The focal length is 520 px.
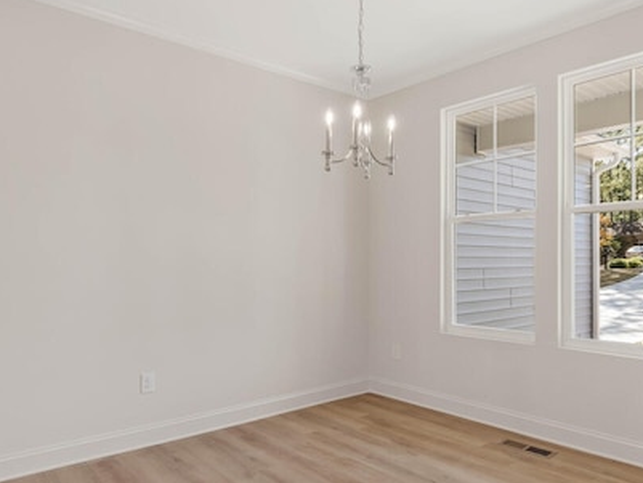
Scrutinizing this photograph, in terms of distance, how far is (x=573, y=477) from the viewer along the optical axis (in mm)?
2986

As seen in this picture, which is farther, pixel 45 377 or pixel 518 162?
pixel 518 162

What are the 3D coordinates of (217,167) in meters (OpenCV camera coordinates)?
(-0.78, -0.55, 3.89)

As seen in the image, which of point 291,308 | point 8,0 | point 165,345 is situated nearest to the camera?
point 8,0

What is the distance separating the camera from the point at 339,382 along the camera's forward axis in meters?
4.67

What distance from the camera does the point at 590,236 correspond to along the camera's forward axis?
3.59m

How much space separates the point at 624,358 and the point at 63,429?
3.47 meters

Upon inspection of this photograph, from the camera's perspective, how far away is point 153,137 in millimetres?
3554

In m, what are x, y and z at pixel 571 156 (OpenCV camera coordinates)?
(1.73, -0.59, 3.61)

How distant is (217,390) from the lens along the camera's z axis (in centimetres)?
386

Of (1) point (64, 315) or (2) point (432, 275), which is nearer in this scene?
(1) point (64, 315)

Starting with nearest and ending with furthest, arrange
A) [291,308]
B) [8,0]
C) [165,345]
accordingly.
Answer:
1. [8,0]
2. [165,345]
3. [291,308]

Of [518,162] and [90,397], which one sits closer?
[90,397]

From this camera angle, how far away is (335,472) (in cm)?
305

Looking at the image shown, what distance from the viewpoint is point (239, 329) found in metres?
4.00

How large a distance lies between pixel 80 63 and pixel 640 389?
3980 millimetres

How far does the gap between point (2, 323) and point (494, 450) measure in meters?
3.10

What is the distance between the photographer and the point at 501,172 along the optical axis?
412 centimetres

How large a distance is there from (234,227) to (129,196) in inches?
33.1

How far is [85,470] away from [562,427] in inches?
119

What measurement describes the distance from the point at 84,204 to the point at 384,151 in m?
2.71

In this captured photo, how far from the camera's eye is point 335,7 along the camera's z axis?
10.9 feet

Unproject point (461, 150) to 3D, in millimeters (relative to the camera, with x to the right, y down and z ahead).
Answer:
(1172, -769, 4380)
